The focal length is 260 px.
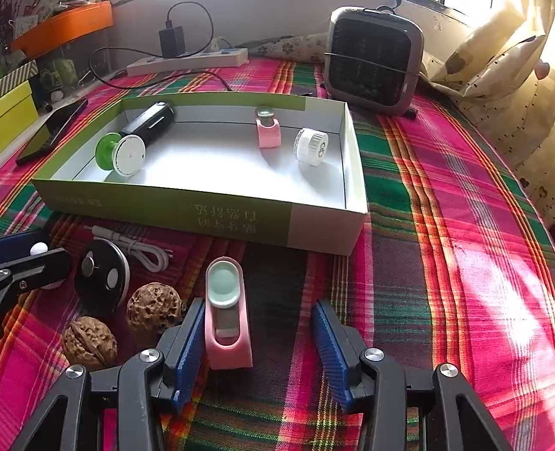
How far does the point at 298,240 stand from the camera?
0.465 feet

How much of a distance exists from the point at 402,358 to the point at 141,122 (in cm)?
26.3

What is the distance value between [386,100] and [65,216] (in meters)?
0.35

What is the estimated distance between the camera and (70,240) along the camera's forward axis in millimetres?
146

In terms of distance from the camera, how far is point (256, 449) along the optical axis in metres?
0.08

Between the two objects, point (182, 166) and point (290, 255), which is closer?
point (290, 255)

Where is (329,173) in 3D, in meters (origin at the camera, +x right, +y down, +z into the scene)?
(0.040, -0.039, 0.196)

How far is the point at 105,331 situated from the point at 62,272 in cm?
5.4

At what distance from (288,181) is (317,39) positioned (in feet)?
1.33

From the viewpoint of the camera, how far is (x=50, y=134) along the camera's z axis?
0.25 metres

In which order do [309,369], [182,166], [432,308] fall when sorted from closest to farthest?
[309,369], [432,308], [182,166]

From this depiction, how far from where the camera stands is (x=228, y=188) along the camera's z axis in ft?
0.59

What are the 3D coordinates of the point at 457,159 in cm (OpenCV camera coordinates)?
(20.7, -7.8, 24.4)

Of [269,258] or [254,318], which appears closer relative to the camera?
[254,318]

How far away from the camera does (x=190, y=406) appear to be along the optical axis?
8.9 centimetres

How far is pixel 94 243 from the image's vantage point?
0.394 ft

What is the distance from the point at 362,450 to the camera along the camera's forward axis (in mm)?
44

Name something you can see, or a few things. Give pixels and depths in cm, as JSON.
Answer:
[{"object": "green box", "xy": [218, 212], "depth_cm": 13.3}, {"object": "pink clip", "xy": [227, 315], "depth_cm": 10.2}]
